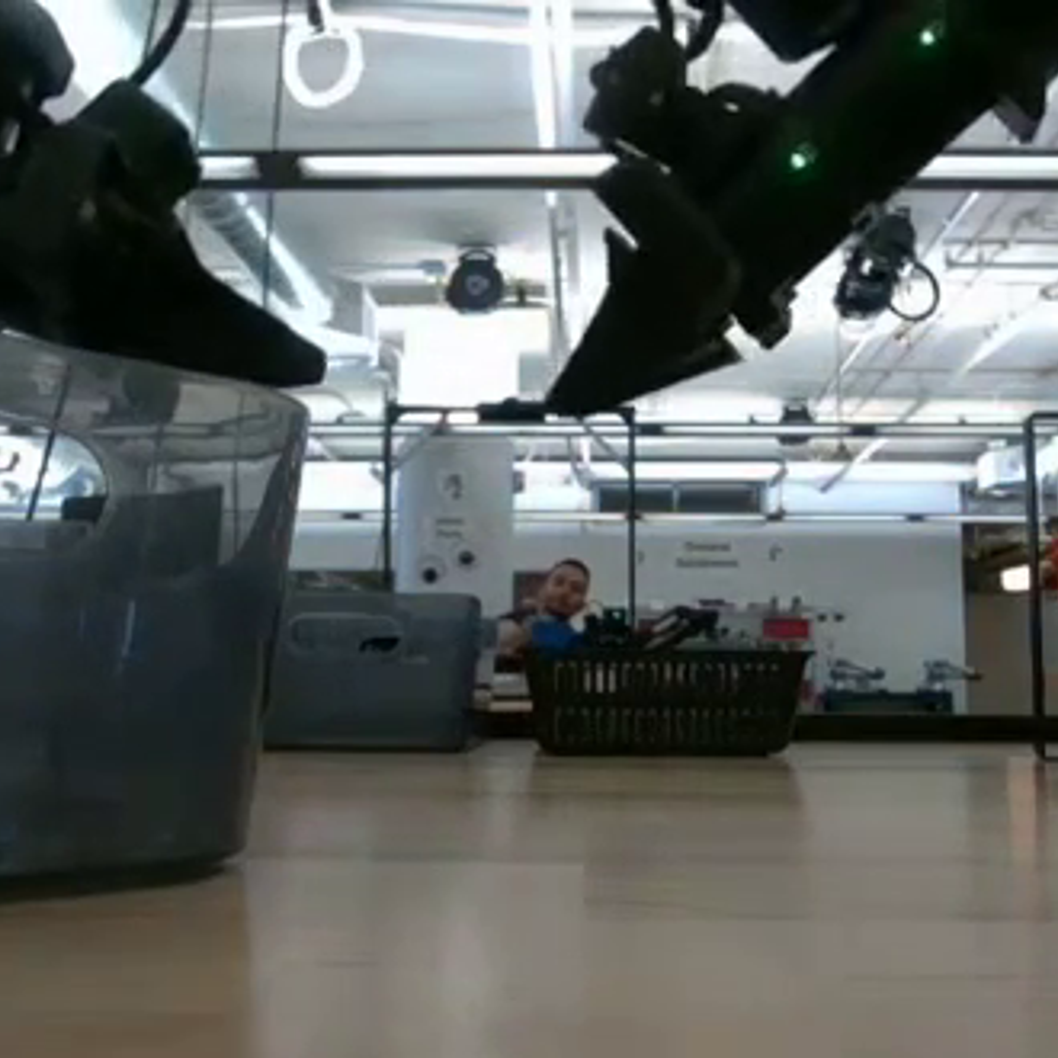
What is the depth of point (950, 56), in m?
0.36
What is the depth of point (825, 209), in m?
0.39
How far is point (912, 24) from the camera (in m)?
0.37
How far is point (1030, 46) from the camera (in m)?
0.37
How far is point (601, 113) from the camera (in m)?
0.41
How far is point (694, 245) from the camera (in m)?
0.34
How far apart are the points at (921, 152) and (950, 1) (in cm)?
4.9
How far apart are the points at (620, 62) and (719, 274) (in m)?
0.11
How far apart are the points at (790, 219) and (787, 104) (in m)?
0.04
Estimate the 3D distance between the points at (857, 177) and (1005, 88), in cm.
5.8
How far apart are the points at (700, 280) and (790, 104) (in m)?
0.10
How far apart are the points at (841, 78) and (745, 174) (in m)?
0.05
